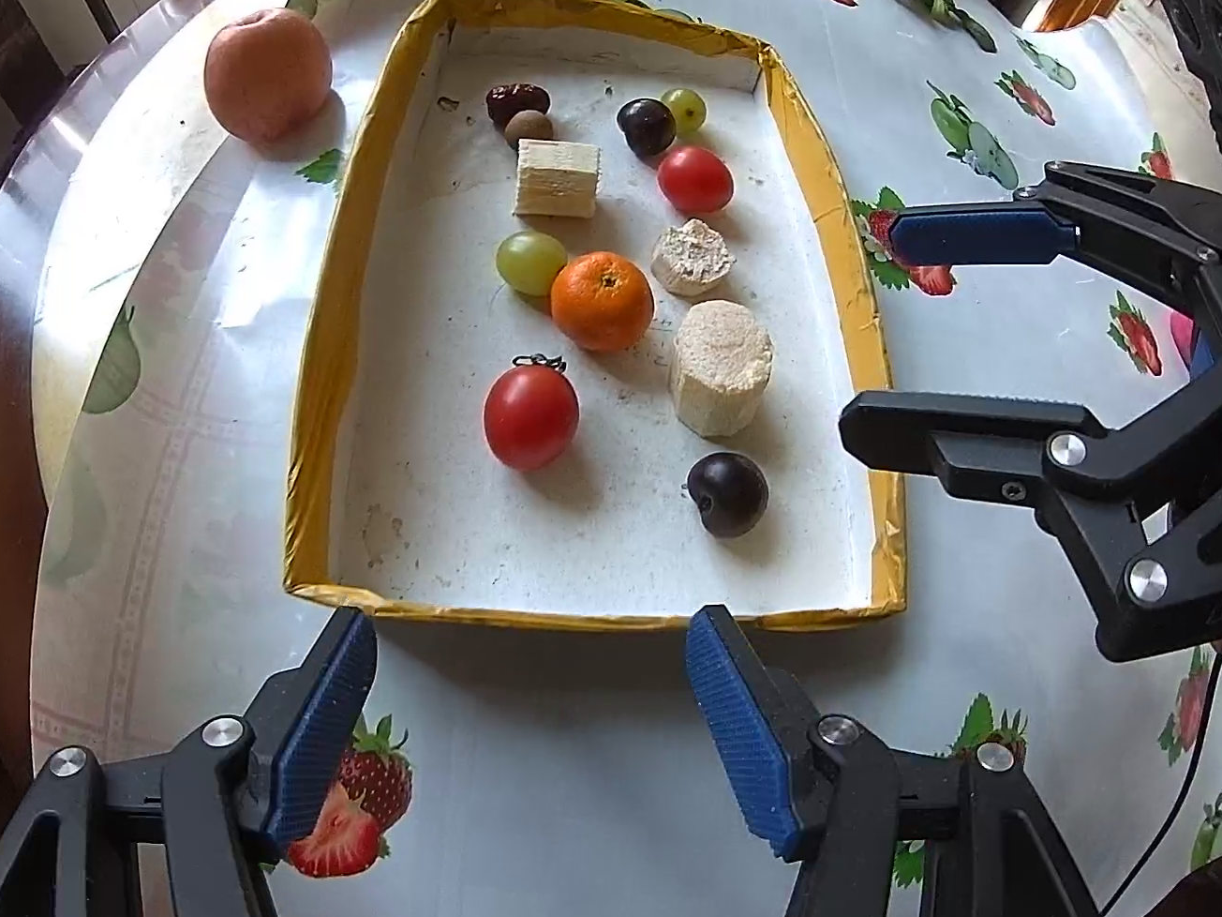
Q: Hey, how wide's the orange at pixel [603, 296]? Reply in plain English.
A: The estimated width of the orange at pixel [603, 296] is 0.035 metres.
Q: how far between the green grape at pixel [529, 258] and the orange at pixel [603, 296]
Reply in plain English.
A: The distance from the green grape at pixel [529, 258] to the orange at pixel [603, 296] is 0.033 metres.
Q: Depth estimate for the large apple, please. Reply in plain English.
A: From where the picture was taken, the large apple is about 0.204 metres away.
